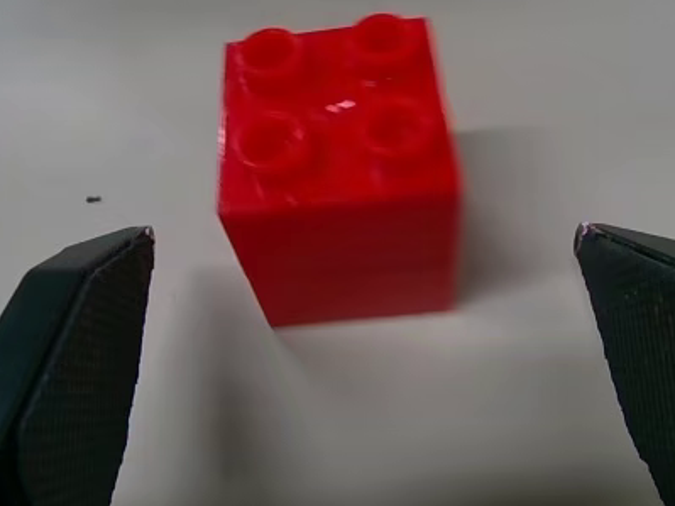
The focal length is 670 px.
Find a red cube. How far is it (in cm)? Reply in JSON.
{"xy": [339, 183], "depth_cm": 8.8}
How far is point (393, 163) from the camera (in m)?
0.087
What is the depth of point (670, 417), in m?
0.077
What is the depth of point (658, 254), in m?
0.080
